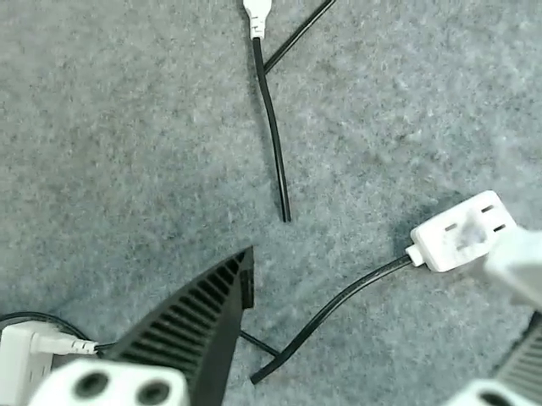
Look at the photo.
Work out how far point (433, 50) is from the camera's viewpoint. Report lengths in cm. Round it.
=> The distance between the lens and point (433, 50) is 24 cm.
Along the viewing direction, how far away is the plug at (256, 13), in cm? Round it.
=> From the lens, the plug at (256, 13) is about 26 cm away.
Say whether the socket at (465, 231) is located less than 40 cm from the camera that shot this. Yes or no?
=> Yes.
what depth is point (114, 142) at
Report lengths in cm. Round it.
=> The distance from the camera to point (114, 142) is 28 cm.
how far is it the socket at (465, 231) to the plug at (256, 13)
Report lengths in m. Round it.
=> The Euclidean distance from the socket at (465, 231) to the plug at (256, 13) measures 0.19 m.
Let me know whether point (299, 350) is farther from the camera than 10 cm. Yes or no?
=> Yes.
